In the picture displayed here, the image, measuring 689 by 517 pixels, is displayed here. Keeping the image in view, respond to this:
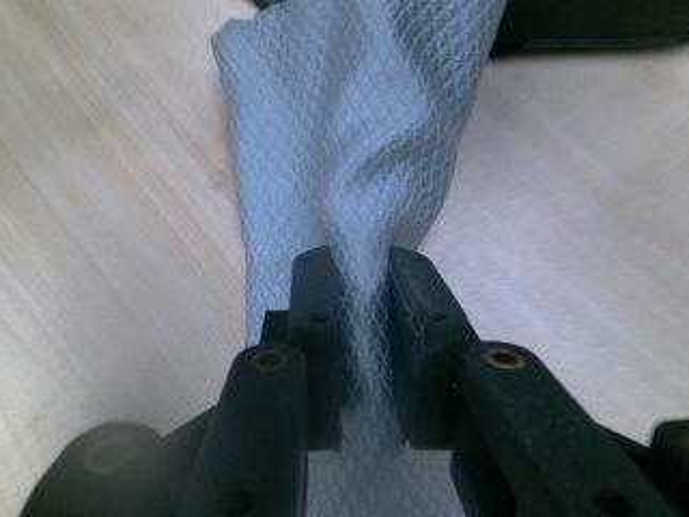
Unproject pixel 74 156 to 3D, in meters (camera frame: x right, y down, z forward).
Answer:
(-0.083, -0.031, 0.138)

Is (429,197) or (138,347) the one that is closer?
(429,197)

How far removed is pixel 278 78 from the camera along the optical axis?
0.10m

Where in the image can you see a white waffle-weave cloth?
(367, 130)

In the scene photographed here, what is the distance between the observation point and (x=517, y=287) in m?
0.13

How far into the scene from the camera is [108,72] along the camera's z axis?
142 mm

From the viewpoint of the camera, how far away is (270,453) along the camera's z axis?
0.162 feet

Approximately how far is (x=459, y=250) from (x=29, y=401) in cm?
12.7

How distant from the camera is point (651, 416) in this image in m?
0.12

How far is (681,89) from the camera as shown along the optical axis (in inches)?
5.24

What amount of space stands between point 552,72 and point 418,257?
0.279ft

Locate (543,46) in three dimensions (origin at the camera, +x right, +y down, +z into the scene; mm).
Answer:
(56, -59, 134)

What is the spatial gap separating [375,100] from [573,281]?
7.5 cm

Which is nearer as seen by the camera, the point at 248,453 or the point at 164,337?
the point at 248,453

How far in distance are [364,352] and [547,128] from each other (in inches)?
3.55

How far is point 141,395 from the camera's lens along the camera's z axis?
0.12 m

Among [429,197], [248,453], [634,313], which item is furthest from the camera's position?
[634,313]

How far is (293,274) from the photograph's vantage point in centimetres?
8.3
